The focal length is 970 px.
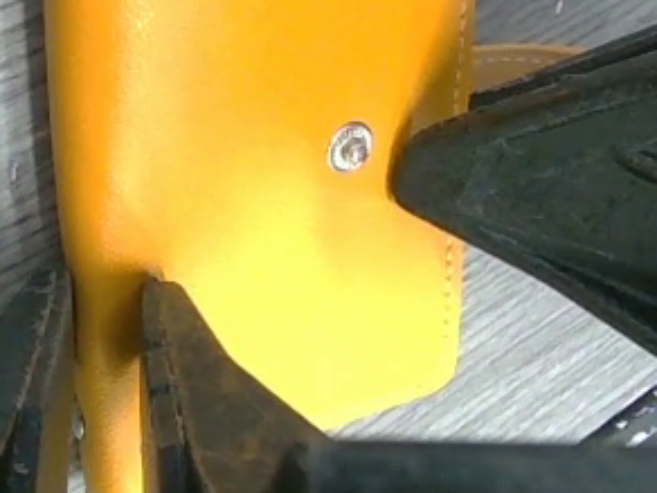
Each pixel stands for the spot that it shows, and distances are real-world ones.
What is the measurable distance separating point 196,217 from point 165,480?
69 mm

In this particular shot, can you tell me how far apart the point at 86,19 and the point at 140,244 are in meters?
0.034

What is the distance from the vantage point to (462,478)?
0.036m

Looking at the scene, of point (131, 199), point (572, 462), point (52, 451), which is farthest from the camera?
point (131, 199)

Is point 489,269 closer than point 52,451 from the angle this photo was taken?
No

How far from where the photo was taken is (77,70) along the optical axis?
129 mm

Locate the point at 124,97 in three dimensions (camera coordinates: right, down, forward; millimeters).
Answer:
(-28, -21, 132)

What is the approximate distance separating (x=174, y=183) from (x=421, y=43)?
0.049m

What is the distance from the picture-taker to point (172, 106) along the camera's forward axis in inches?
5.38

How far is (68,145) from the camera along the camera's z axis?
0.441 feet

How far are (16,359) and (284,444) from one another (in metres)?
0.036

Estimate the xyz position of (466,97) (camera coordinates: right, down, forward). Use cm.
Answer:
(2.3, -2.6, 17.4)

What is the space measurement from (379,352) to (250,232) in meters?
0.039

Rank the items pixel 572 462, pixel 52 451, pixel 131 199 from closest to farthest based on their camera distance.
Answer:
pixel 572 462
pixel 52 451
pixel 131 199

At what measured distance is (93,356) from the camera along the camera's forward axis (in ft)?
0.479

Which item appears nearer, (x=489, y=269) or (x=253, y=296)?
(x=253, y=296)

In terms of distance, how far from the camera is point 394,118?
164mm

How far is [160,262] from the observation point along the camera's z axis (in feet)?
0.474

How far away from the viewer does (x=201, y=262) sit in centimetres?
14.9

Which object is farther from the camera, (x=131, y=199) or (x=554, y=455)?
(x=131, y=199)

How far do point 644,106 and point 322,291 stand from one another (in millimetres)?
56

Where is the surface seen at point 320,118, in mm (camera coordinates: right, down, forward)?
(-2, -20, 154)

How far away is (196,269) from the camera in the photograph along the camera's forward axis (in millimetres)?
149
